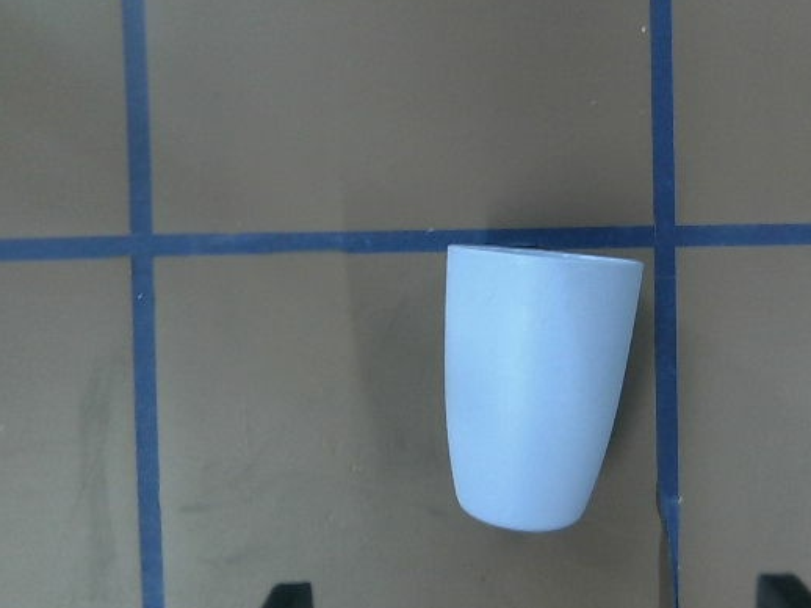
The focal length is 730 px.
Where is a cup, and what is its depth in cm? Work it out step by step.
Location: (540, 322)
Edges: (517, 528), (546, 251)
Apparent size = sqrt((546 - 517)^2 + (528 - 251)^2) = 279 px
Real size: about 10.9 cm
Distance = focal length * real size / apparent size = 730 * 10.9 / 279 = 28.5 cm
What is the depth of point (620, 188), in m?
0.332
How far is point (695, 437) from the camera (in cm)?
34.0
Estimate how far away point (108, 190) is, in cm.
32.4
